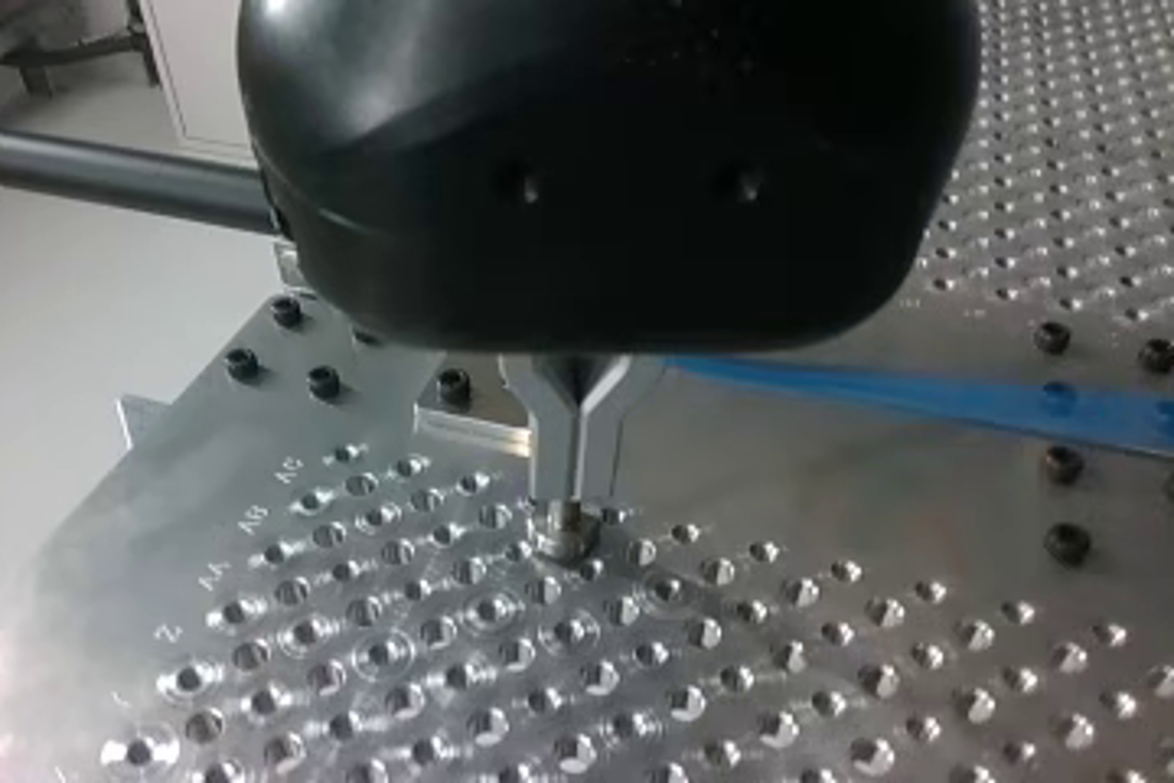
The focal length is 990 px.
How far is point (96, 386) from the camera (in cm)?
143.5
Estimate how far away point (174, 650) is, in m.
0.241
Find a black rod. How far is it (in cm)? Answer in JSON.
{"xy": [200, 190], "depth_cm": 47.6}
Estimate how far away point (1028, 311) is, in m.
0.329
